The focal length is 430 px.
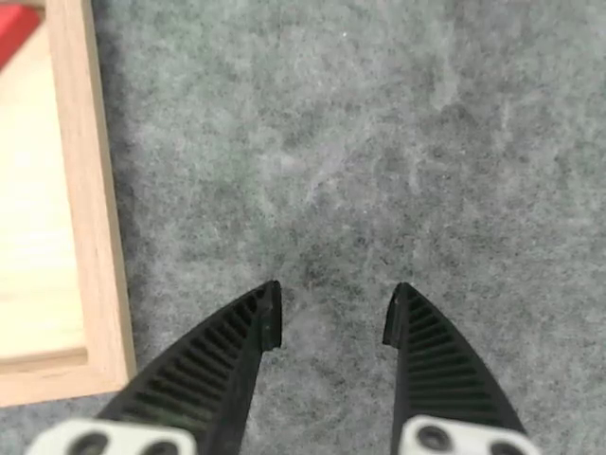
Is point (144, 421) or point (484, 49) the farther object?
point (484, 49)

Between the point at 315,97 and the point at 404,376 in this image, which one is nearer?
the point at 404,376

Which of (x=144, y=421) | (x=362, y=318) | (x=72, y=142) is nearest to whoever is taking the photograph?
(x=144, y=421)

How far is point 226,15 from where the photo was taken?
0.429 feet

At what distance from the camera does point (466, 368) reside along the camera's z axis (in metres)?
0.09

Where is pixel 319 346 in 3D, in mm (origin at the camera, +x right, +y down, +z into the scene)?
(7, 40, 141)

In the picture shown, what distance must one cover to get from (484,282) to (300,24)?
104mm

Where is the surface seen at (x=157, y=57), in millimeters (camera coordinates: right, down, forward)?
(-42, -50, 130)

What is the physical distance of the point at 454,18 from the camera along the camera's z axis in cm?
13.8

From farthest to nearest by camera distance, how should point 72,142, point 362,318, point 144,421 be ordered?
point 362,318 → point 72,142 → point 144,421

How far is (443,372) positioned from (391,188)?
64 mm

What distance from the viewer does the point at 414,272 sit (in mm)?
143

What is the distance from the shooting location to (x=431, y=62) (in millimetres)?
138

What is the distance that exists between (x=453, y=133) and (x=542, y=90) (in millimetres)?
34

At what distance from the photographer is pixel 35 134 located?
0.13 m

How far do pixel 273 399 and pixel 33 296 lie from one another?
0.262ft

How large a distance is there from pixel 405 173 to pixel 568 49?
6.9cm

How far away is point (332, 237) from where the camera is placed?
0.456 feet

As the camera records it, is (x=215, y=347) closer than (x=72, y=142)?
Yes

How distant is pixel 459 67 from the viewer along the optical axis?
0.14m

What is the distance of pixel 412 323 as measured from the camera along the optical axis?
110mm

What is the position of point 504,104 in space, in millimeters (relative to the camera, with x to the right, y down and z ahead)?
(68, -39, 142)
